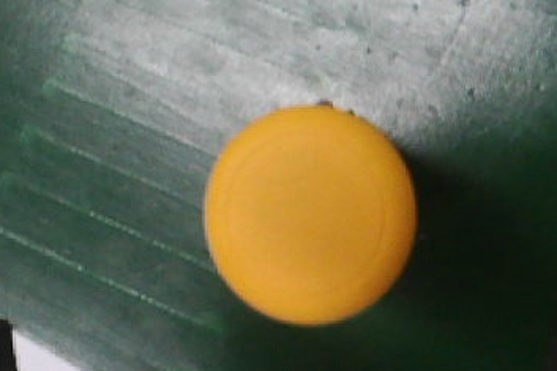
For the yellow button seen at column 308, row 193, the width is 4.0 centimetres.
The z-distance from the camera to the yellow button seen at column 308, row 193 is 14.3 centimetres.
